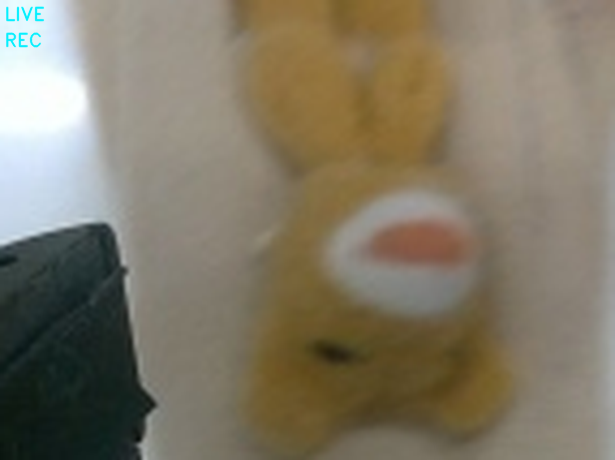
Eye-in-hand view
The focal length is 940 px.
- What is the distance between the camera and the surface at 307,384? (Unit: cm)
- 15.3cm
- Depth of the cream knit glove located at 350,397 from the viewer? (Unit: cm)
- 15.3cm
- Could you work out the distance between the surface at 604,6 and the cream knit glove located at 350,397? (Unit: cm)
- 9.9cm
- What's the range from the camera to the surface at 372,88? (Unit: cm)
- 16.8cm
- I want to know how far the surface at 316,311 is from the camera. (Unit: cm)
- 15.1cm
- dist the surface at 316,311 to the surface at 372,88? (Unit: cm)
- 4.3cm
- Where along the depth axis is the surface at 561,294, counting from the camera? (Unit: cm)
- 16.3cm
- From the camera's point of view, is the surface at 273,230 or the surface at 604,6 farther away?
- The surface at 604,6
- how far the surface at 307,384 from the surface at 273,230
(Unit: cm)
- 2.6cm
